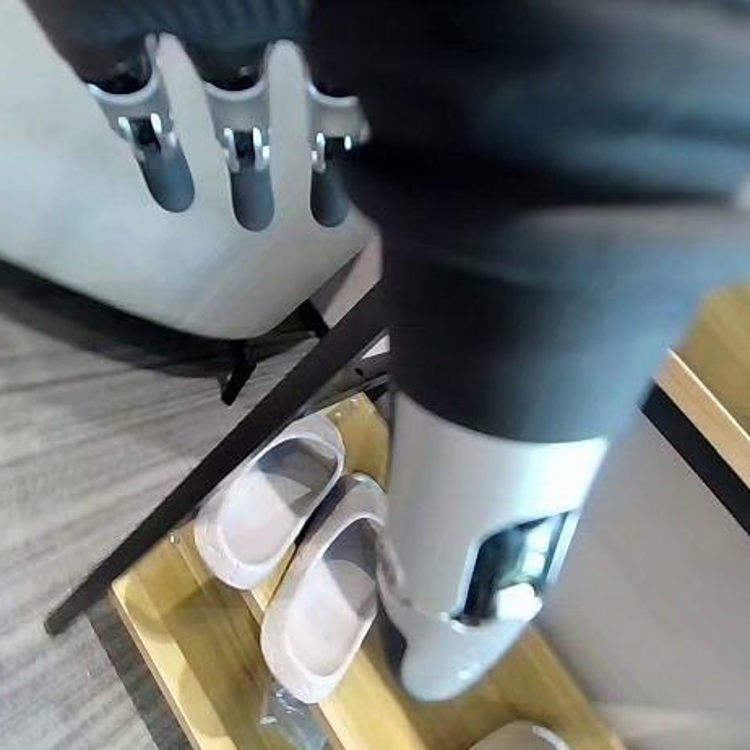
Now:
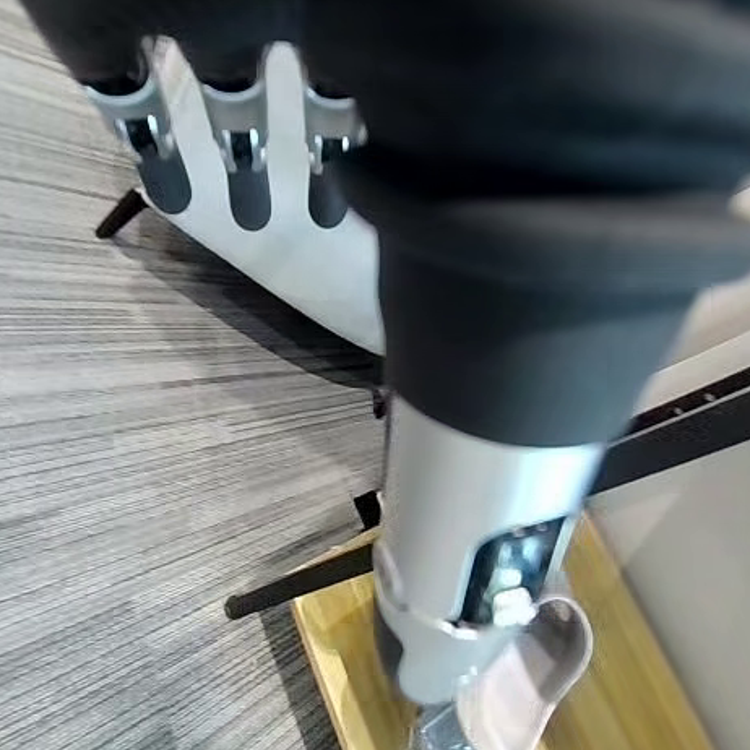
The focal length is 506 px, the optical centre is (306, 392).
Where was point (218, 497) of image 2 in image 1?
[28, 511]
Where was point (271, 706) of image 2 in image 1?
[113, 717]
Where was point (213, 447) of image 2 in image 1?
[18, 459]
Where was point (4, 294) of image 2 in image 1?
out of view
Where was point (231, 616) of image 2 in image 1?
[52, 631]
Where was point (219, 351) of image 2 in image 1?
[20, 358]
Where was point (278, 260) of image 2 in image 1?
[53, 247]
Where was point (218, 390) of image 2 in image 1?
[20, 399]
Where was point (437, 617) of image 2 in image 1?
on the gripper
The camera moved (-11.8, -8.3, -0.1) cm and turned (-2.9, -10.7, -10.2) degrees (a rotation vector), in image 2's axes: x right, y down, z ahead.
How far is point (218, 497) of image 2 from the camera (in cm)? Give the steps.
Same point in image 1: (28, 511)
Lens distortion: small
With the camera's turn undone = (28, 511) rotated by (2.9, 10.7, 10.2) degrees = (129, 437)
Parallax in x = 129 - 218 = -89 px
Pixels from centre = 129 - 306 = -177 px
Depth = (focal length * move right - pixels from centre * move ahead) / parallax = (506 * (-11.8) - (-177) * (-0.1)) / (-89) = (-5970.8 - 17.7) / (-89) = -5988.5 / (-89) = 67.3 cm
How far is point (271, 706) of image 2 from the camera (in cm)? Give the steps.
Same point in image 1: (113, 717)
Lens distortion: small
With the camera's turn undone = (113, 717) rotated by (2.9, 10.7, 10.2) degrees = (172, 637)
Parallax in x = 172 - 271 = -99 px
Pixels from centre = 172 - 306 = -134 px
Depth = (focal length * move right - pixels from centre * move ahead) / parallax = (506 * (-11.8) - (-134) * (-0.1)) / (-99) = (-5970.8 - 13.4) / (-99) = -5984.2 / (-99) = 60.4 cm
